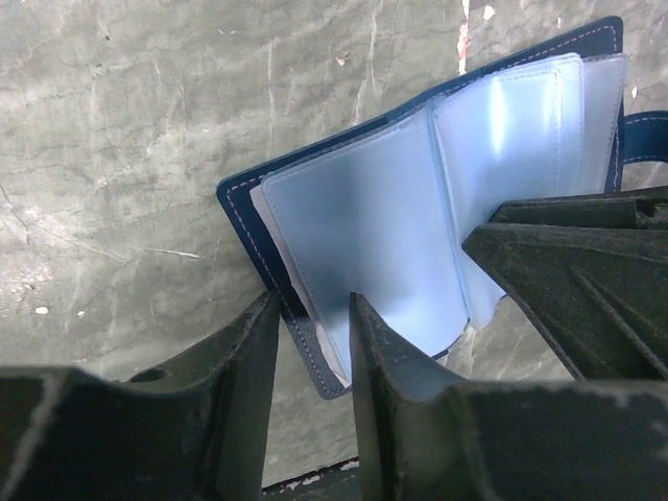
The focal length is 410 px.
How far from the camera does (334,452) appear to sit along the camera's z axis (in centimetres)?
20.1

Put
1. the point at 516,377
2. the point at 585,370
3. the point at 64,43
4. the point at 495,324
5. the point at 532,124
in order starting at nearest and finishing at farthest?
1. the point at 64,43
2. the point at 585,370
3. the point at 532,124
4. the point at 495,324
5. the point at 516,377

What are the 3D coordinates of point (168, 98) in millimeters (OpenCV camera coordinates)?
(-47, -44, 116)

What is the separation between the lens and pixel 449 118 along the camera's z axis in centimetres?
14.0

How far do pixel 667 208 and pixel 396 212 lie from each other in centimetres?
8.4

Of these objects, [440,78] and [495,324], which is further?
[495,324]

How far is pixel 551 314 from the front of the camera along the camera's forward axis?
5.25 inches

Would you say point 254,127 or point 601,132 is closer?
point 254,127

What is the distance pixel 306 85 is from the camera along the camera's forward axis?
0.126m

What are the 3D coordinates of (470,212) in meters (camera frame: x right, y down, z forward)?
(0.053, -0.016, 0.156)

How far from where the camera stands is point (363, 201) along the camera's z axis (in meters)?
0.140

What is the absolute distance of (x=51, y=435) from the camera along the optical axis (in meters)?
0.032

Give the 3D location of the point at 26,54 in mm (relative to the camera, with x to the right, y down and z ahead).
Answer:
(-78, -50, 102)

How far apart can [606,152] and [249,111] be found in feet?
0.453

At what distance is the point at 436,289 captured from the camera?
16.7 centimetres

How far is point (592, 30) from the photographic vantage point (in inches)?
5.87

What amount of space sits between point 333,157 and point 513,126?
0.224 feet

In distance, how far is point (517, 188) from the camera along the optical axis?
0.519 ft

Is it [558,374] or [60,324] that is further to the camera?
[558,374]

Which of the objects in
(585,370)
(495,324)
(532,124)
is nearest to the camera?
(585,370)

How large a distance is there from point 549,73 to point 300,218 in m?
0.102

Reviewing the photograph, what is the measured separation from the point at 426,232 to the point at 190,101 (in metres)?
0.092

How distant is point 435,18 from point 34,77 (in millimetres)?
117
